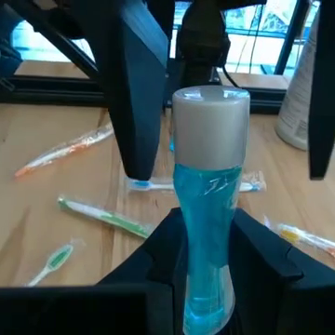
Question: In the actual world, the point at (309,252) is how far from the blue bottle @ (206,232) in inches? Format: JSON
Answer: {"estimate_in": 12.2}

Question: Estimate how far from the lens the blue bottle @ (206,232) is. [inches] Format: JSON
Answer: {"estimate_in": 3.7}

Question: How much further from the camera does the point at (309,252) appear to be than the point at (123,270) in inches? Format: JSON
Answer: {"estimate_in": 11.3}

Question: How far are the point at (312,228) and the point at (76,126) from each other in inches? Format: JSON
Answer: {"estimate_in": 15.3}

